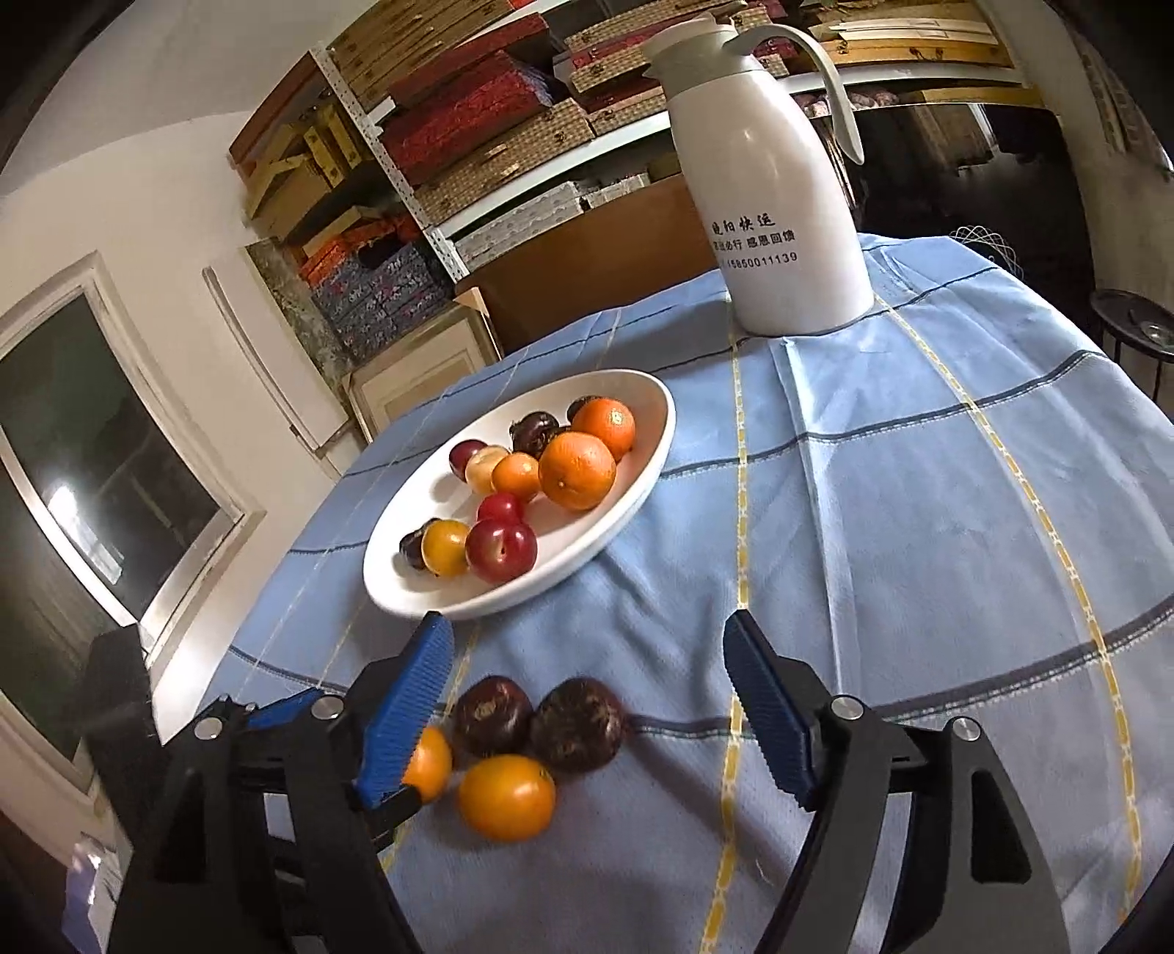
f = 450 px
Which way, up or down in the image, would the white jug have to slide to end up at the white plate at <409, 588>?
down
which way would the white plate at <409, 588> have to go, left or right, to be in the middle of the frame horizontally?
right
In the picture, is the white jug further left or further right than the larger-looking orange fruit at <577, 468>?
right
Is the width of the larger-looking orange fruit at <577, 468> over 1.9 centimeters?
yes
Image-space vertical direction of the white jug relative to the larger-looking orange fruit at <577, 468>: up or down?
up
